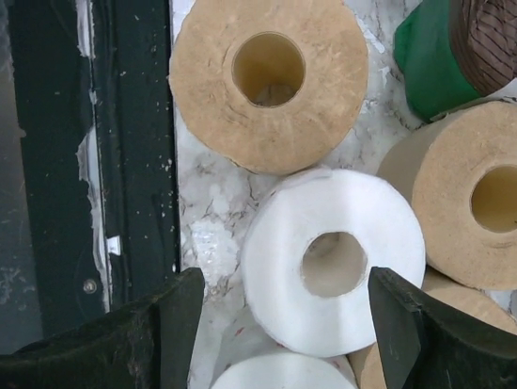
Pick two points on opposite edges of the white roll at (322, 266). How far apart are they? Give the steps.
Actual span ≈ 11.0 cm
Opposite edges: (268, 333), (389, 185)
Span in the image = √((389 - 268)² + (333 - 185)²) = 191 px
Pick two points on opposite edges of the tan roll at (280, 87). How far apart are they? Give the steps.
Actual span ≈ 10.8 cm
Opposite edges: (171, 87), (366, 87)
Span in the image = 366 - 171 = 195 px
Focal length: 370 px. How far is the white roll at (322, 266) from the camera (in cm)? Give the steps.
Distance from the camera = focal length · actual span / span in the image = 370 · 11.0 / 191 = 21.3 cm
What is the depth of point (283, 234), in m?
0.21
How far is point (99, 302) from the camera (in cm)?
32.6
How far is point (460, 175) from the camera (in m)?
0.22
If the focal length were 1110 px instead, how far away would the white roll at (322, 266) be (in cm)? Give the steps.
Distance from the camera = focal length · actual span / span in the image = 1110 · 11.0 / 191 = 63.9 cm
